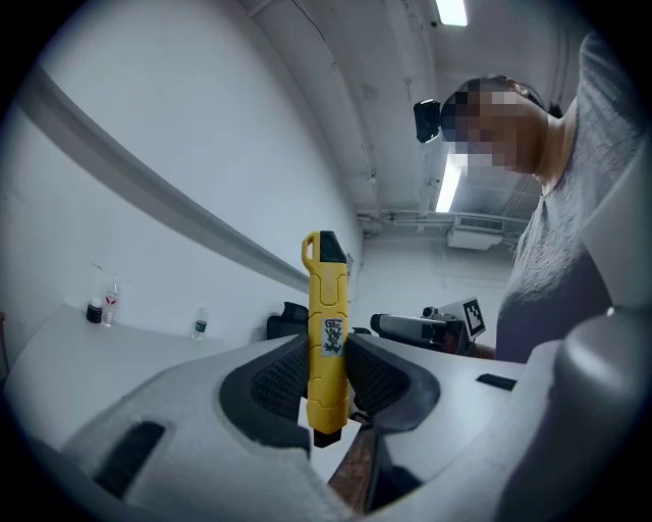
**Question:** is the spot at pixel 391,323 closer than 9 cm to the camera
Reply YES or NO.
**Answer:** NO

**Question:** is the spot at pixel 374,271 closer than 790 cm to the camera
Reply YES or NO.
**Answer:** YES

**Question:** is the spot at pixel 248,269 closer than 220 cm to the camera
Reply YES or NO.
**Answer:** YES

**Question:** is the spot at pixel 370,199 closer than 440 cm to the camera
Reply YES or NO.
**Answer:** YES

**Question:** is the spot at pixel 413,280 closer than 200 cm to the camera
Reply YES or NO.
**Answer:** NO

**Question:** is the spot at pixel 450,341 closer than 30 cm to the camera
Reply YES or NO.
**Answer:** YES

